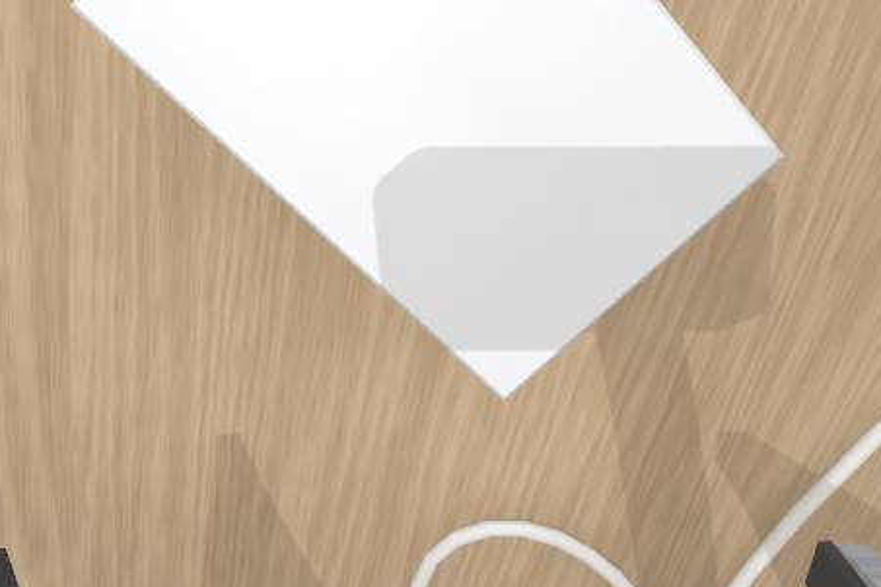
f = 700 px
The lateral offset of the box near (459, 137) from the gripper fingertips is 8mm to the right.
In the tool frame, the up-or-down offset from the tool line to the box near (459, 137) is 51mm up.
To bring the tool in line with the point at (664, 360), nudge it right.
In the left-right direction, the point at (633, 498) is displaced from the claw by 60mm to the right.
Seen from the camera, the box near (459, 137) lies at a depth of 107mm.
